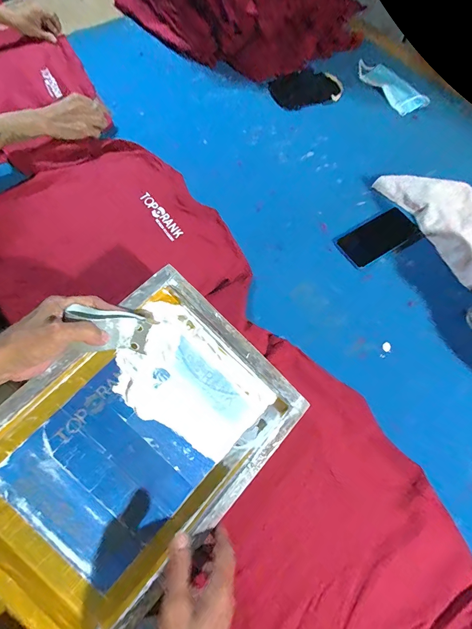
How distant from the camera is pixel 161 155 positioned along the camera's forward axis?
705mm

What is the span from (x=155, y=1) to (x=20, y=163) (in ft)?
1.96

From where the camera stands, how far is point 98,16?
1.20 m

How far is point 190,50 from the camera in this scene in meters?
0.86

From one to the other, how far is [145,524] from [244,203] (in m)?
0.58

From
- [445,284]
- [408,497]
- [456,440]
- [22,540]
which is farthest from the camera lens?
[445,284]

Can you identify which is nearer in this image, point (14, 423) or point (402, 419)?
point (14, 423)

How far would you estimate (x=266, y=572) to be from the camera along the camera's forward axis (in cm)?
41.7

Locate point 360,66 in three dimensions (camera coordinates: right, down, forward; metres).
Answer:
(0.330, -0.656, 0.850)

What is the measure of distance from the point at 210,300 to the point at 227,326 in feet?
0.38

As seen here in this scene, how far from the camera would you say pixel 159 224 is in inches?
25.23

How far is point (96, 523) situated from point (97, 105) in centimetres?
77.7

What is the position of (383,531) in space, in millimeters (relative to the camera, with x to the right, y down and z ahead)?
(201, 295, 438)

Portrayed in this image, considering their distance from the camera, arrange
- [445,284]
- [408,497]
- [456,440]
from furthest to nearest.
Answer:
[445,284] > [456,440] > [408,497]

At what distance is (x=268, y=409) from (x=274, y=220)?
372 mm

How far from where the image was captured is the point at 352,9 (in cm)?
83.6

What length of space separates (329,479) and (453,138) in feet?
2.76

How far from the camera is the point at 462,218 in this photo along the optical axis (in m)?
0.62

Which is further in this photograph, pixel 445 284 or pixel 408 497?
pixel 445 284

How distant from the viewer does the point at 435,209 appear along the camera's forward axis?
0.63 m

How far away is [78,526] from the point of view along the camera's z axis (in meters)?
0.41

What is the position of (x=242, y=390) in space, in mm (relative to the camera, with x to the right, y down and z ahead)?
(10, 115, 487)

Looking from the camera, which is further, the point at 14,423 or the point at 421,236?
the point at 421,236
